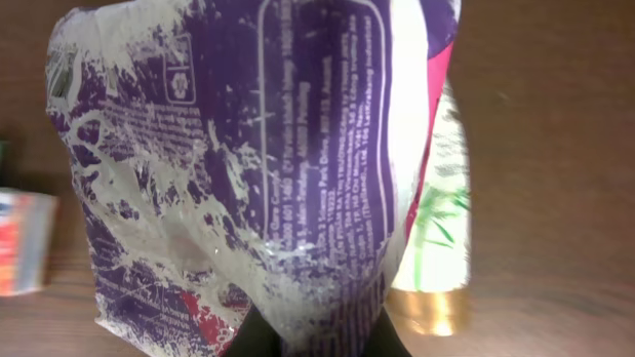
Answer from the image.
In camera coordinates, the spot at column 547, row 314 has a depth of 23 cm.
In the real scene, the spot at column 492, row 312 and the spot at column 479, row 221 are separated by 6 cm, point to point.
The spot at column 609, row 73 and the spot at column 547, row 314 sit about 18 cm from each other.
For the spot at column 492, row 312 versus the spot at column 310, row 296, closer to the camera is the spot at column 310, row 296.
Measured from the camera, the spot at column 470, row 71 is 26 cm away.
